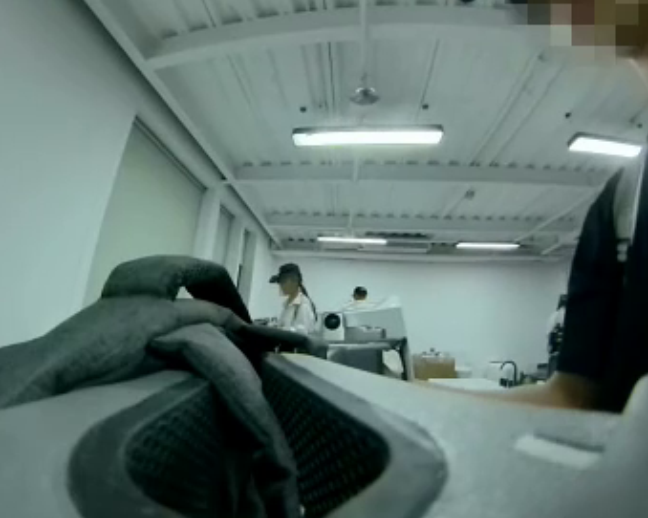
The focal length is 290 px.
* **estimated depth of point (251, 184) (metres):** 3.3
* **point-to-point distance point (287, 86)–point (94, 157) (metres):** 1.5
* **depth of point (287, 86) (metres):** 2.0
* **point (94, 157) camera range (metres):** 1.3
